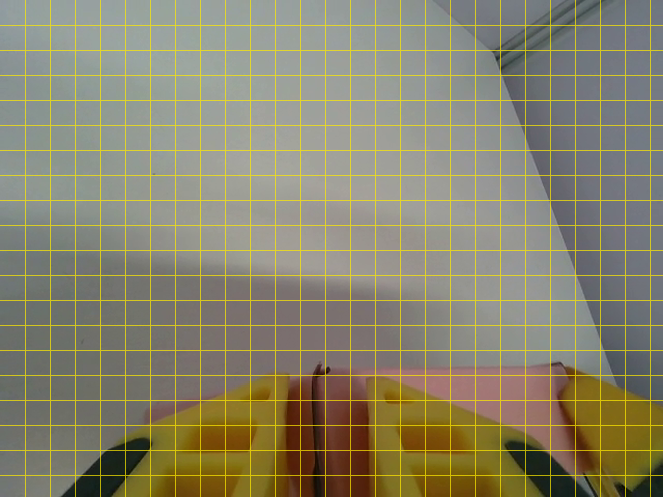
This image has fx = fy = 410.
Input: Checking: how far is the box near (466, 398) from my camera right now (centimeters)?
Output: 12.6 cm
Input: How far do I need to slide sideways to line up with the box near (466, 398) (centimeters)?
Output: Right by 4.1 cm
